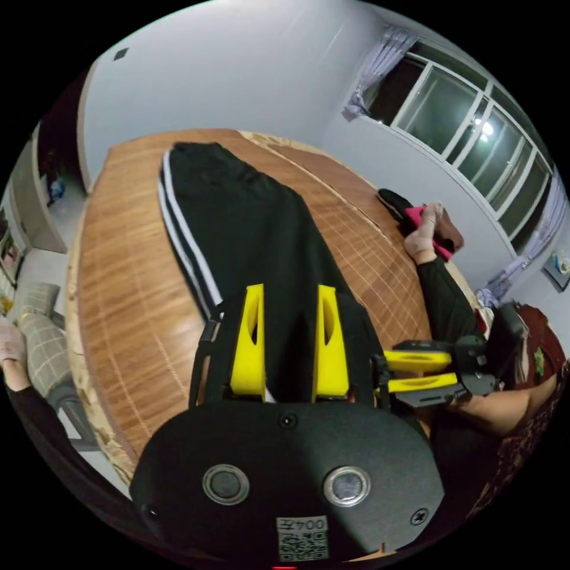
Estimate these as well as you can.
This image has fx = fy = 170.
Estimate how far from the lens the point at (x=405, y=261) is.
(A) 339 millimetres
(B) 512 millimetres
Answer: B
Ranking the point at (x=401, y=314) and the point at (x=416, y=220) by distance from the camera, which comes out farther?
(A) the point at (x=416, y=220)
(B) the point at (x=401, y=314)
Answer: A
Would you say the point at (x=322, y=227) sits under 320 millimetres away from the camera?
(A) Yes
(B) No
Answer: B
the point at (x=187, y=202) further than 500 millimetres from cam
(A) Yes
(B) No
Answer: B
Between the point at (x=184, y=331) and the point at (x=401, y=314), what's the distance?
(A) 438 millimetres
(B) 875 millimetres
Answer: A
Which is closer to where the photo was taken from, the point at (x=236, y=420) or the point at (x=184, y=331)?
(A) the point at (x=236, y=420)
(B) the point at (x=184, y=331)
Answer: A
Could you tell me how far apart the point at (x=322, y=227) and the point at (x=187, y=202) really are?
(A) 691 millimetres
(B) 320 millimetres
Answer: B
